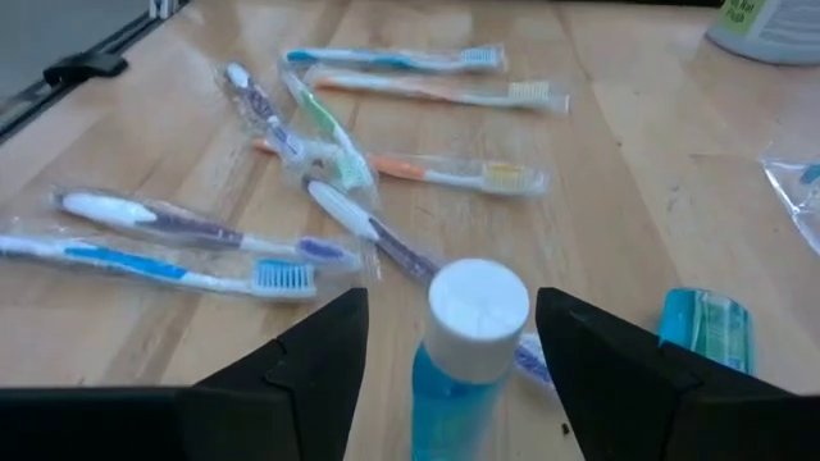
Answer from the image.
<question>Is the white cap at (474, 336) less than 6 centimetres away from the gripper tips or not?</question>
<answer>yes</answer>
